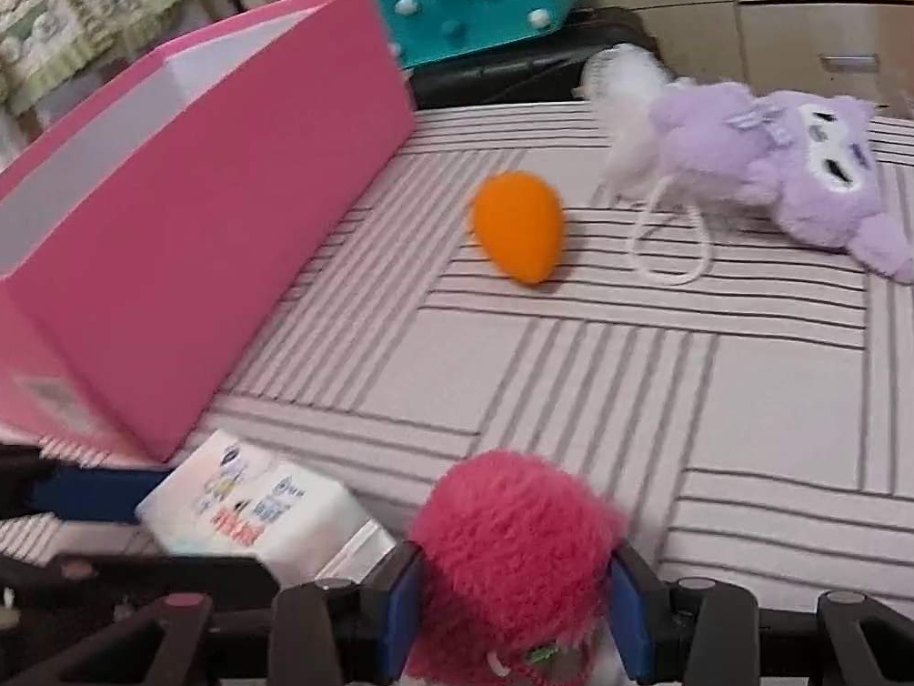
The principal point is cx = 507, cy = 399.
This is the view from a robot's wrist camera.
Operator: Measured from the camera, what are the coordinates of the fuzzy pink ball along x right, y up, z backward? Please use centimetres.
Robot: (0.1, -2.6, -13.1)
Operator: Camera-frame coordinates of the purple plush toy (x right, y up, z backward), in centimetres?
Robot: (11.0, 9.7, -23.6)
Operator: Report the vector from the camera to the orange egg-shaped sponge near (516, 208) as three numbers in centimetres, with axes x right, y up, z backward.
Robot: (0.2, 7.9, -26.7)
